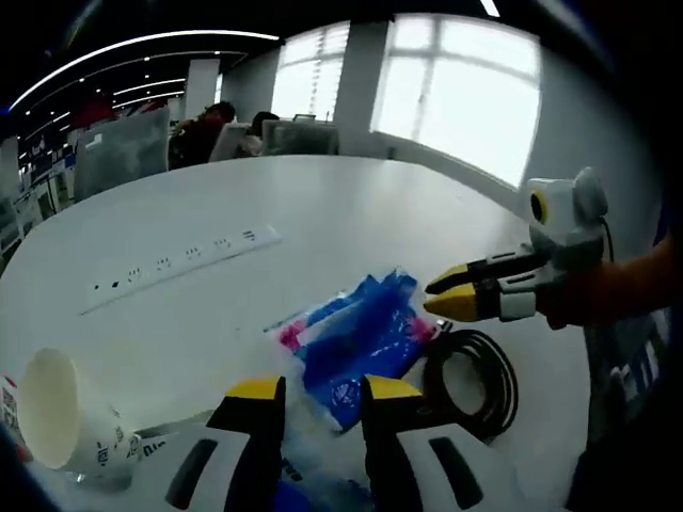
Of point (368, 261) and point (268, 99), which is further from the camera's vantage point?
point (268, 99)

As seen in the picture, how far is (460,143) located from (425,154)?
1.334ft

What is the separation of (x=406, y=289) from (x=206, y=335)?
18.3 cm

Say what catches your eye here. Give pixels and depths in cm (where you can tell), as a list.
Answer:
- paper cup [59,421]
- blue tissue pack [359,342]: 16.3 cm
- black cable coil [469,379]

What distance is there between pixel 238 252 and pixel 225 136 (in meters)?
1.280

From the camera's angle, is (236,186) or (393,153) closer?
(236,186)

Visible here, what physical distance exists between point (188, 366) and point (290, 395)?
0.291 ft

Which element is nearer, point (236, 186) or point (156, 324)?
point (156, 324)

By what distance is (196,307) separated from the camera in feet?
0.637

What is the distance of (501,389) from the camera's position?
0.501ft

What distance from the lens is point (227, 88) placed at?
13.437ft

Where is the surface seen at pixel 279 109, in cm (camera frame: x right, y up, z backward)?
(-103.6, 307.0, -345.2)

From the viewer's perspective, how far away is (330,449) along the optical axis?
114 millimetres

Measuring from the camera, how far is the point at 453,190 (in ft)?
2.663

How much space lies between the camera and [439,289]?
0.201 metres

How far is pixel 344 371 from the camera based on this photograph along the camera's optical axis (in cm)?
15.2

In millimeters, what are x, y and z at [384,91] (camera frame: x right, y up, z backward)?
(615, 2140, -2038)

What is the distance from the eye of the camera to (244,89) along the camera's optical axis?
375.3cm
